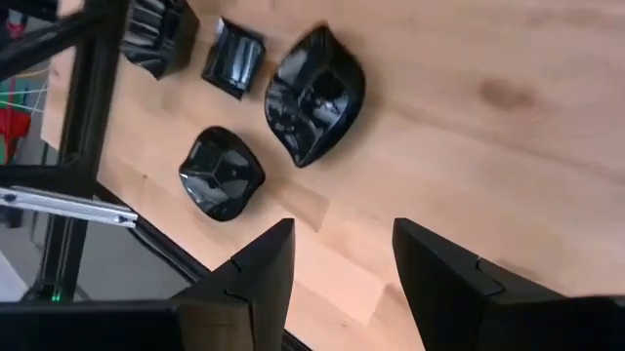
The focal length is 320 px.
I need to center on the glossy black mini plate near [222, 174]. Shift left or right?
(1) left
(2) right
1
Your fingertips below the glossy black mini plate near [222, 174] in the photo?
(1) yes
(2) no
1
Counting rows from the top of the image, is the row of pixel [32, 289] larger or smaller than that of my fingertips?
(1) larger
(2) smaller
1
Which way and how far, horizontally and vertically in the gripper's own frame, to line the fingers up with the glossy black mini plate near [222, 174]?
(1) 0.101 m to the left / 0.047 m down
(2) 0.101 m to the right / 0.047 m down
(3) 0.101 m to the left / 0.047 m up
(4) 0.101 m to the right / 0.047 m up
1
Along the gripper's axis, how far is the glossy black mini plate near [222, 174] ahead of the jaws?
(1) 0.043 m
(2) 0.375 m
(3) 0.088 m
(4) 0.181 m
4
